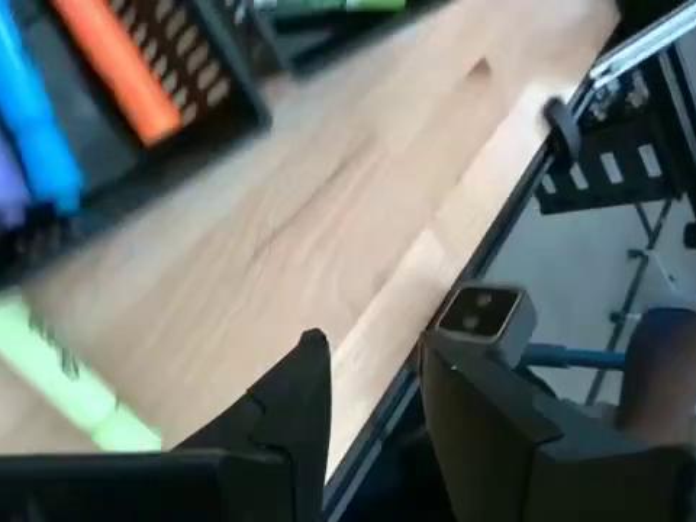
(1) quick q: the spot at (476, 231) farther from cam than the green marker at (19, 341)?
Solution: yes
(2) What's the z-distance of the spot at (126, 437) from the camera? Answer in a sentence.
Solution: The camera sees the spot at (126, 437) at a depth of 17.2 cm.
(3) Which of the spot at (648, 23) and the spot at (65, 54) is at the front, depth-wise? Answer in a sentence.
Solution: Checking the spot at (648, 23) against the spot at (65, 54), the one with less depth is the spot at (65, 54).
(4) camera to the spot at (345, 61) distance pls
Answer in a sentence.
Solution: The spot at (345, 61) appears at a camera distance of 26.0 cm.
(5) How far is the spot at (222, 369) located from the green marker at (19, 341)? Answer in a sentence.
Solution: The Euclidean distance from the spot at (222, 369) to the green marker at (19, 341) measures 8.5 cm.
